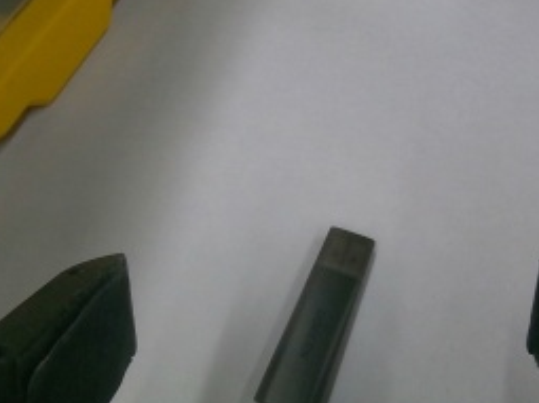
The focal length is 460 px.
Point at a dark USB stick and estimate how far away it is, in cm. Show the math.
Location: (318, 325)
Edge pixels: (290, 315), (348, 335)
Apparent size = sqrt((348 - 290)**2 + (335 - 315)**2) = 61 px
Real size ~ 1.9 cm
Distance = focal length * real size / apparent size = 460 * 1.9 / 61 = 14.3 cm
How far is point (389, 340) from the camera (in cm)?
14.5
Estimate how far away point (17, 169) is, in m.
0.17
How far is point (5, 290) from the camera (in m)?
0.15
